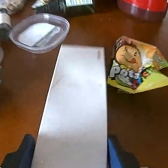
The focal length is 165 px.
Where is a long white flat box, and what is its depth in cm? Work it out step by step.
Pixel: (76, 124)
Endpoints: (40, 122), (107, 127)
Apparent size = √((107 − 40)² + (127 − 122)²) = 67 px
Physical size ≈ 4.8 cm
Depth = focal length × physical size ÷ apparent size = 165 × 4.8 ÷ 67 = 11.8 cm
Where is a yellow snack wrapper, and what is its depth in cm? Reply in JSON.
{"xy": [137, 68], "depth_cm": 16.2}
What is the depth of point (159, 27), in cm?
22.5
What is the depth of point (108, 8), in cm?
25.4
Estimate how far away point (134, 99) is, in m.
0.156
